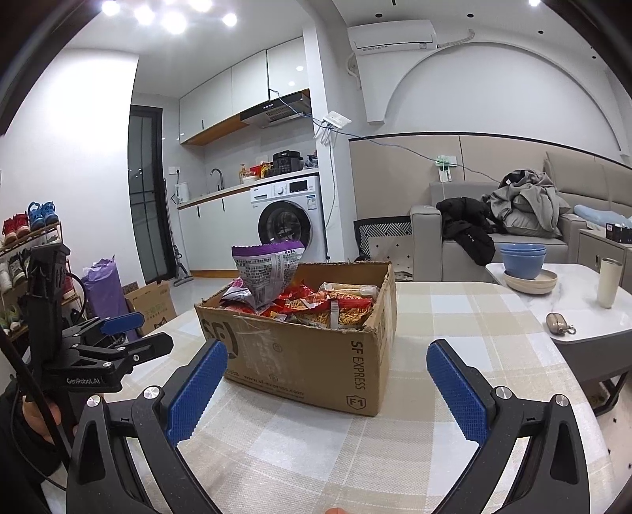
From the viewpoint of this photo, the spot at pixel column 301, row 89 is 169.9 cm away.
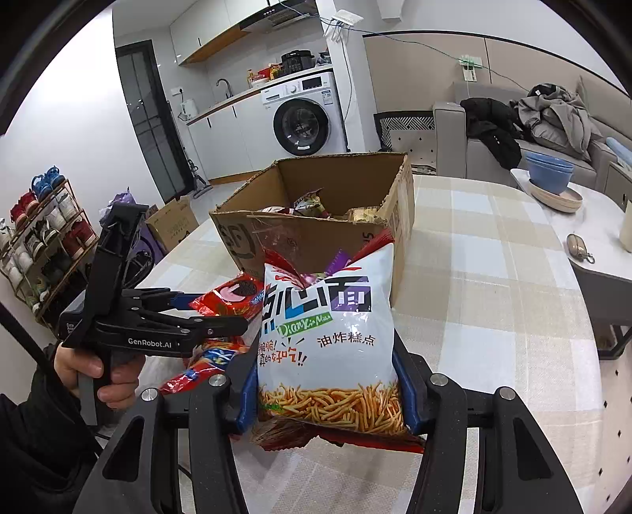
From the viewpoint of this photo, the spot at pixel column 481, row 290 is 21.9 cm away.
